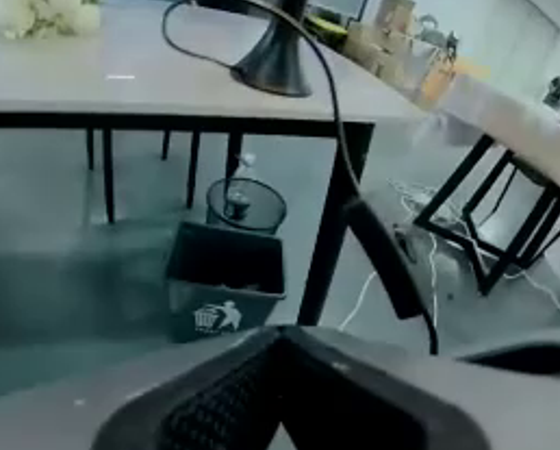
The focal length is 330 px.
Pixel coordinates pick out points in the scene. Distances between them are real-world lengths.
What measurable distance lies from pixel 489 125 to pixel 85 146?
5.464 feet

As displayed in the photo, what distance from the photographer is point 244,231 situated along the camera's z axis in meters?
0.805

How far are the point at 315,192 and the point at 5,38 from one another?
1.385 metres

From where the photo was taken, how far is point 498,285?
137.9 cm

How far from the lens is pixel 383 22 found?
11.007 feet

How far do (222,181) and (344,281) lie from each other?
21.94 inches

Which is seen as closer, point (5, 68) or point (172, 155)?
point (5, 68)

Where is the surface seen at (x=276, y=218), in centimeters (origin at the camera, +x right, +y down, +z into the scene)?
(-0.9, -1.9, 98.3)

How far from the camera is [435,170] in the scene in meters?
2.156

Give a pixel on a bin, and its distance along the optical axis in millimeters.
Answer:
(226, 277), 876 millimeters

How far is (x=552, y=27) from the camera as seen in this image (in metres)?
4.226

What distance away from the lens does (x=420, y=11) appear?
3.474 meters

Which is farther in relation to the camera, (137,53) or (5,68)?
(137,53)

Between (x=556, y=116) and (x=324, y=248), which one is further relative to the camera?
(x=556, y=116)

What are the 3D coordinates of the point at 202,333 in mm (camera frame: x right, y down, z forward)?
(-187, 270, 797)

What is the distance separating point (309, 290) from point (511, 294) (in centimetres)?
125.4

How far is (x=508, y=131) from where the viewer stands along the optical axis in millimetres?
991

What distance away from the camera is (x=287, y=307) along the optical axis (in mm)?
1029

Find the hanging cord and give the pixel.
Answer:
(335, 125)
